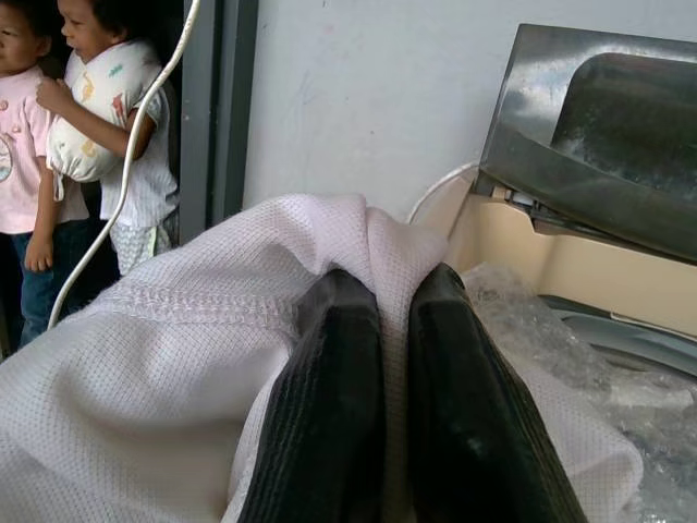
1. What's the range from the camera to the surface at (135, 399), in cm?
8.2 cm
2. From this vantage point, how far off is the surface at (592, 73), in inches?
16.0 in
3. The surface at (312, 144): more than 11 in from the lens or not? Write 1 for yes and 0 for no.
1
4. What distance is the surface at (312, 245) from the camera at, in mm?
91 mm
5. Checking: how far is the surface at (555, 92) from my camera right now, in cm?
41.5 cm
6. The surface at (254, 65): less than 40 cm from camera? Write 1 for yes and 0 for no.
0
